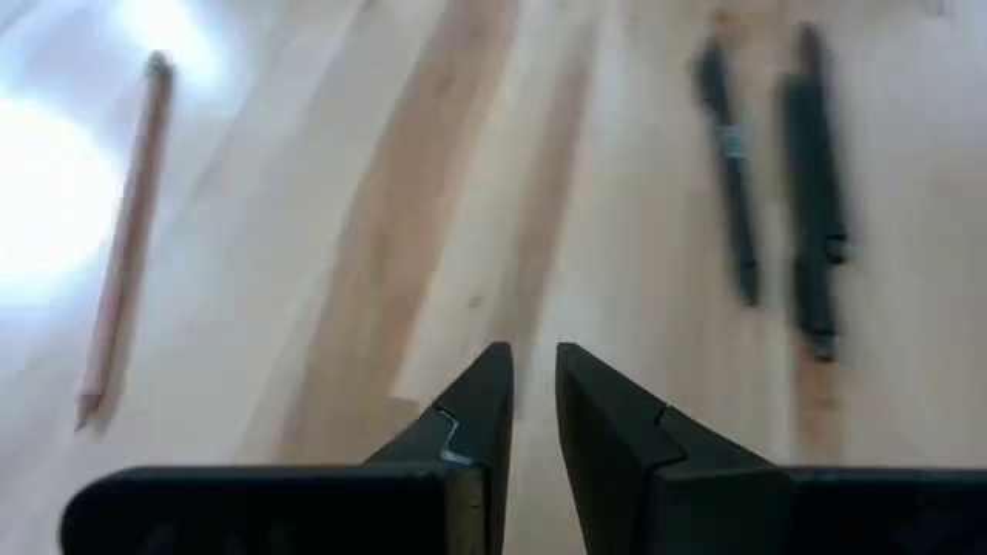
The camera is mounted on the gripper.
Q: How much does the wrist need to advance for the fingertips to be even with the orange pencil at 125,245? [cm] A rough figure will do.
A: 9 cm
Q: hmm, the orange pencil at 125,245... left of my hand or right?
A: left
